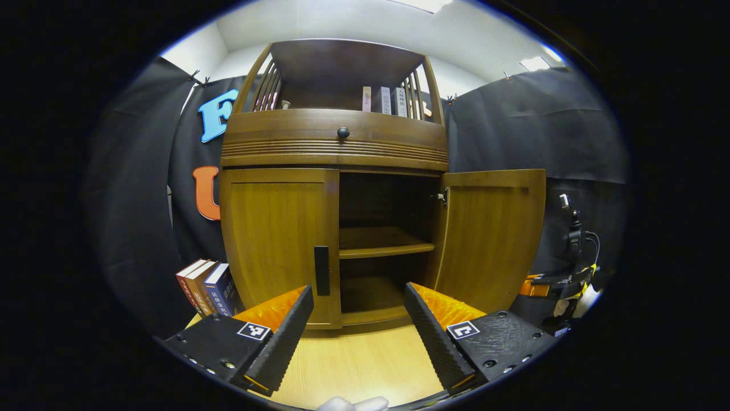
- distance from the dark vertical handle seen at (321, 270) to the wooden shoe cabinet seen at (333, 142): 32cm
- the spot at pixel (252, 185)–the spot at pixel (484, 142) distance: 115cm
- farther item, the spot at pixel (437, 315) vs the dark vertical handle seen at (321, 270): the dark vertical handle seen at (321, 270)
